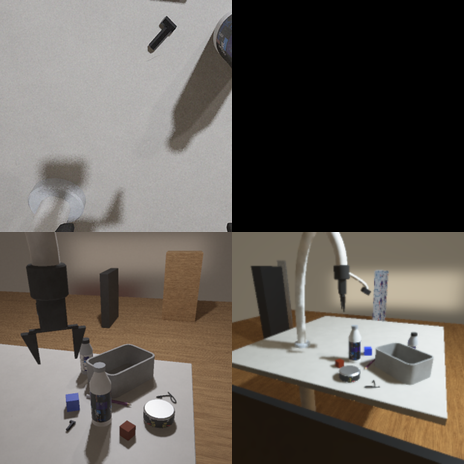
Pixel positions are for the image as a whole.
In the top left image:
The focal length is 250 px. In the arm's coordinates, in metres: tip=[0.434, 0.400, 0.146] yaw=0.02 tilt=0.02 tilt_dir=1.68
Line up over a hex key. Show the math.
Hex key: pixel (163, 33)
Where the gripper would land: (149, 69)
Gap right in the image ~ 0.016 m
Gap up in the image ~ 0.044 m
Image right, in the arm's axes = (cos(yaw), sin(yaw)) = (cos(0.02), sin(0.02)) = (1.000, 0.020)
Image up, in the arm's axes = (-sin(yaw), cos(yaw)) = (-0.020, 1.000)
Move = gap right * image right + gap up * image up = 0.016 * (1.000, 0.020) + 0.044 * (-0.020, 1.000) = (0.015, 0.044) m
Target = tip + move = (0.434, 0.400) + (0.015, 0.044) = (0.449, 0.444) m
Distance to move = sqrt(0.015**2 + 0.044**2) = 0.046 m
Lined up before the move (within 0.02 m)? 0.046 >= 0.02, so no
